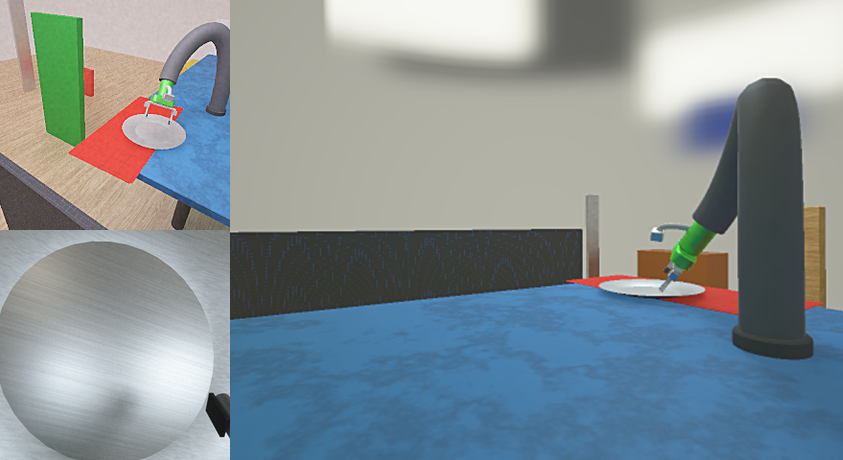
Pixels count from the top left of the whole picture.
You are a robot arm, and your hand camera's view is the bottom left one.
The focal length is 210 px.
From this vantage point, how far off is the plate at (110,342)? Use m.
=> 0.133 m
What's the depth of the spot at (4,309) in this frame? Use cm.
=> 12.0 cm
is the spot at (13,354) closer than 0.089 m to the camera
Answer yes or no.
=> No
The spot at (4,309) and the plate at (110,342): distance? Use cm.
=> 6.5 cm
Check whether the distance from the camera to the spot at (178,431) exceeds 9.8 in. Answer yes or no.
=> No
